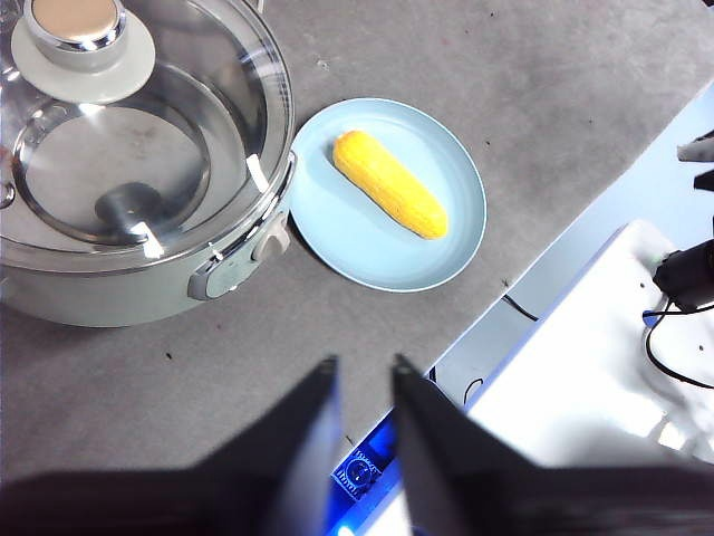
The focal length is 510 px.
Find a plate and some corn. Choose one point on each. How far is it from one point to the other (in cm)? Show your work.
Plate: at (346, 228), depth ≈ 47.0 cm
Corn: at (360, 156), depth ≈ 45.7 cm
Gap across the image ≈ 6.5 cm
Depth gap = 47.0 - 45.7 = 1.3 cm
Distance = √(gap across the image² + depth gap²) = √(6.5² + 1.3²) = 6.6 cm
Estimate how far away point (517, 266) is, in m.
0.511
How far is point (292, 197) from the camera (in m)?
0.461
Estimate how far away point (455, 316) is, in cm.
47.7
